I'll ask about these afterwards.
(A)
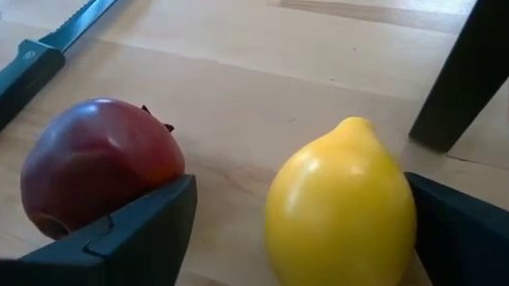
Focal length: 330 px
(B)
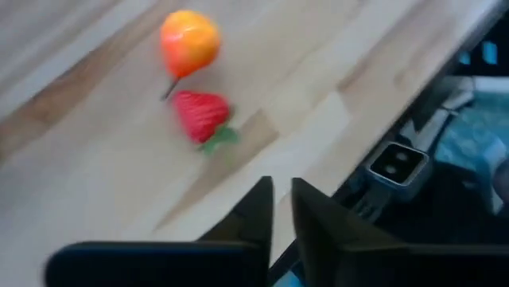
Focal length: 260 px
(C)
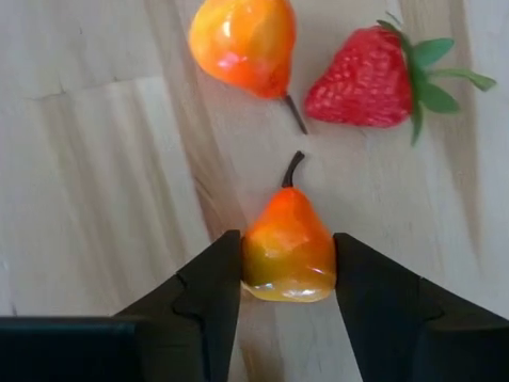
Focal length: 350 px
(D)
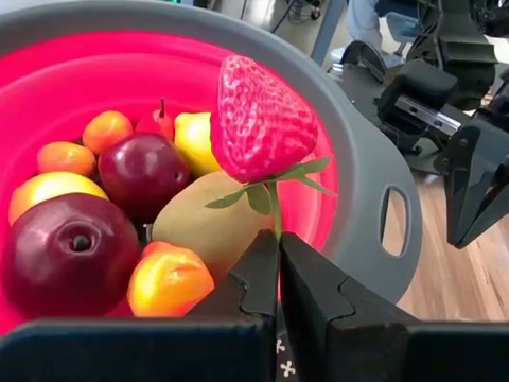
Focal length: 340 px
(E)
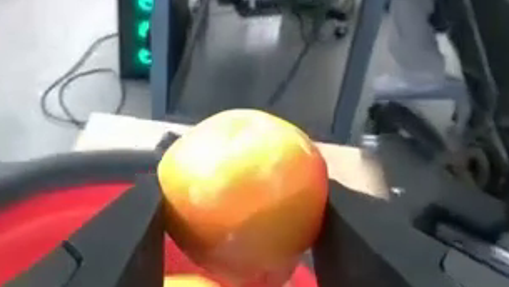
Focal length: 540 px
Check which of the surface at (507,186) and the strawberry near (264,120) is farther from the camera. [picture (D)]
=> the surface at (507,186)
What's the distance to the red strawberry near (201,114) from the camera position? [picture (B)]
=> 0.146m
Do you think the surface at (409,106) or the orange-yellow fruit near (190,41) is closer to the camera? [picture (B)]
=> the orange-yellow fruit near (190,41)
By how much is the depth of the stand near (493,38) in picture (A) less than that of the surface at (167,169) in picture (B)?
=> 0.097m
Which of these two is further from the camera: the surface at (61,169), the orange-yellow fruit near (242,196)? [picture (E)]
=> the surface at (61,169)
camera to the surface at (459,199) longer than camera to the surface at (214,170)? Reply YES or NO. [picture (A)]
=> NO
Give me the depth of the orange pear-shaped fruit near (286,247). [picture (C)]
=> 0.092m
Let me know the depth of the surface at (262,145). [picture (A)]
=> 0.137m
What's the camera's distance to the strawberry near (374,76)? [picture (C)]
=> 0.102m
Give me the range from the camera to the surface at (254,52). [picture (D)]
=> 0.193m
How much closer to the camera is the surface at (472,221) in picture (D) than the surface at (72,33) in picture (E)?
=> 2.226m
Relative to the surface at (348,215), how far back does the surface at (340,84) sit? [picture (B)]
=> 0.164m
